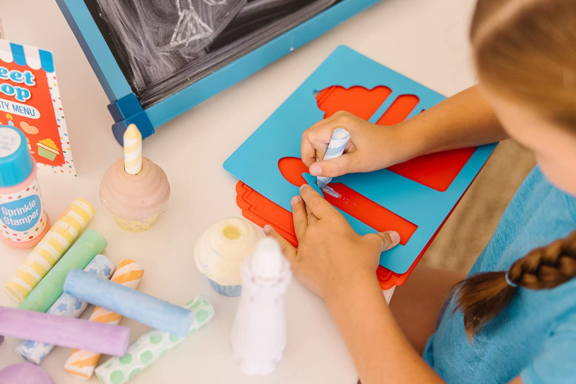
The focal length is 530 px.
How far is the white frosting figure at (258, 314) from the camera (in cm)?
45.6
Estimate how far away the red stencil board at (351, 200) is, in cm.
69.5
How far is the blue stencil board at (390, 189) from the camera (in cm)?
69.3
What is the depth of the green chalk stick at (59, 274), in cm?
55.4
